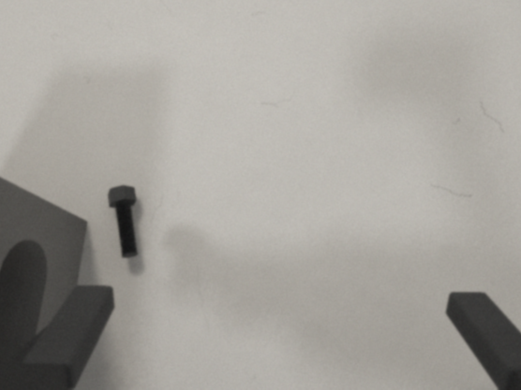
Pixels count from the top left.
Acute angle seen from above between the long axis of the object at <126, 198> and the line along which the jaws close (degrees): 75°
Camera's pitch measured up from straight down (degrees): 17°
